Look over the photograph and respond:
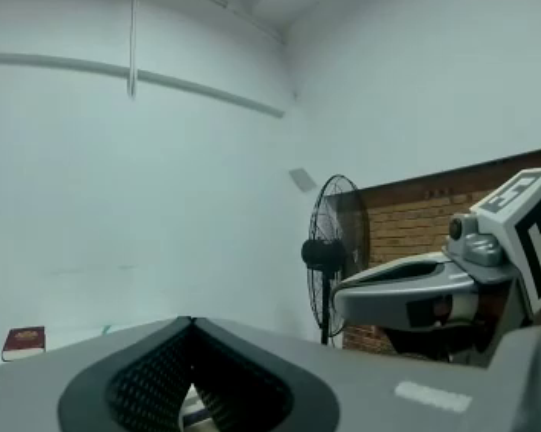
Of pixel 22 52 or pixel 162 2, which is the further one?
pixel 162 2

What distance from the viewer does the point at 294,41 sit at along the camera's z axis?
1841 millimetres

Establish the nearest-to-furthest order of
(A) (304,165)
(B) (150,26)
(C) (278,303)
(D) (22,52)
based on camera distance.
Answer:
(D) (22,52), (B) (150,26), (C) (278,303), (A) (304,165)

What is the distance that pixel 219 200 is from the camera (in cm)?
129.3

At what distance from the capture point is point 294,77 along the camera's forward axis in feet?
6.155

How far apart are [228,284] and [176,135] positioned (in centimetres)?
89.8

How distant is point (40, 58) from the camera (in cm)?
58.7

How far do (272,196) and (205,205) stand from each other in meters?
0.547

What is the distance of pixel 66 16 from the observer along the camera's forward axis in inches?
25.61

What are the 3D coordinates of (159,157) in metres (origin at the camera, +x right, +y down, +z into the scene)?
(-0.546, -0.303, 1.052)

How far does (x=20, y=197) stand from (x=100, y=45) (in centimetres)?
89.6

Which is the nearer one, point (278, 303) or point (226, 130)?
point (226, 130)

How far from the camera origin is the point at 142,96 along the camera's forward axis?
1010 mm

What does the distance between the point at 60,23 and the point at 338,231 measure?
5.973 feet

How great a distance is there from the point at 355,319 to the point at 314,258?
987 millimetres

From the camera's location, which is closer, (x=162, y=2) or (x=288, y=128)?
(x=162, y=2)

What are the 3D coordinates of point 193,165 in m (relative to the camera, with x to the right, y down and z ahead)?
(-0.409, -0.281, 1.192)

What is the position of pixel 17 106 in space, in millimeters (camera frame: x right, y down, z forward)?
(-1060, -516, 544)

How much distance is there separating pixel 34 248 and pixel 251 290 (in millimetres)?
1192

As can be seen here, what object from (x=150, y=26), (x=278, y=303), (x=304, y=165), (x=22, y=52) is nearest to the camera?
(x=22, y=52)

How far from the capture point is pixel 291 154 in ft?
5.914

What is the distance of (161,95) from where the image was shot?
1091mm

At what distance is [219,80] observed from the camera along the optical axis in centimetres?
133.7
